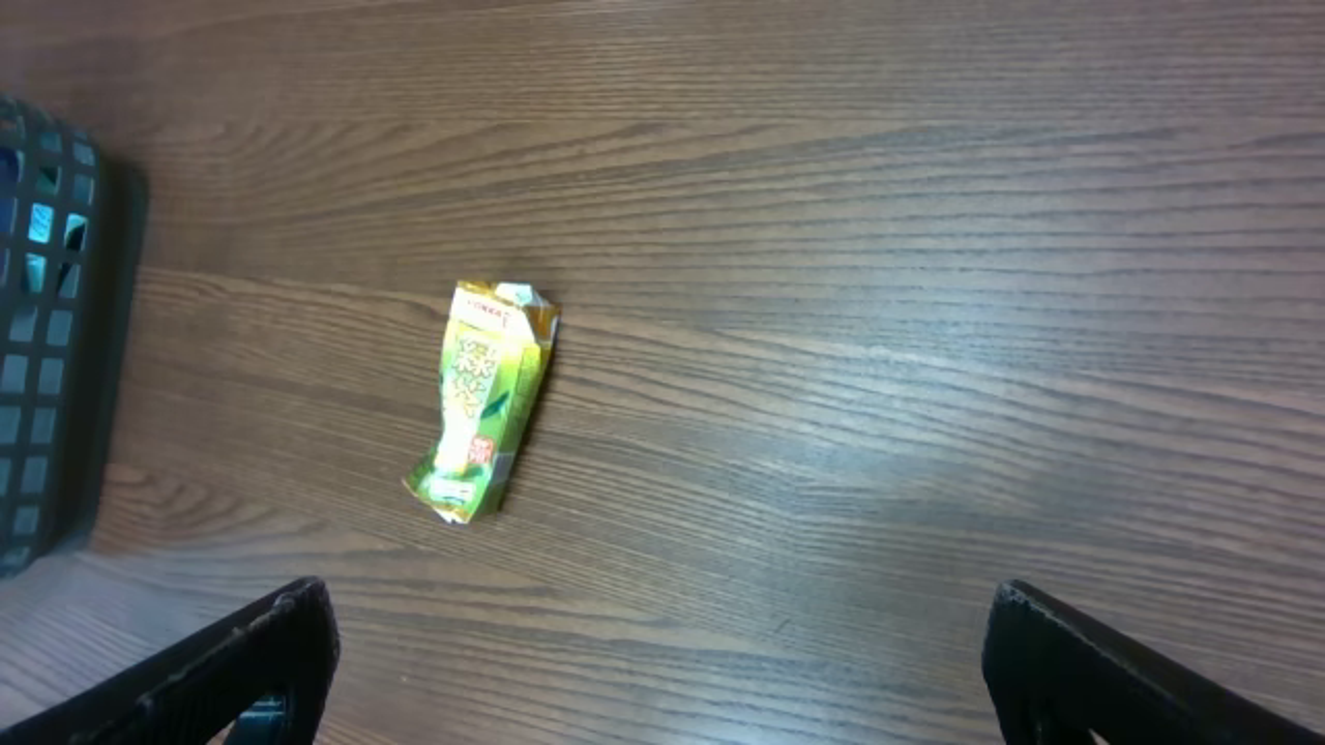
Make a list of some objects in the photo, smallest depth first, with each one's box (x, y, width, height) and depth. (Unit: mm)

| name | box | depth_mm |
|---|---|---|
| green juice pouch | [404, 281, 155, 243] | 384 |
| dark green plastic basket | [0, 95, 145, 480] | 501 |

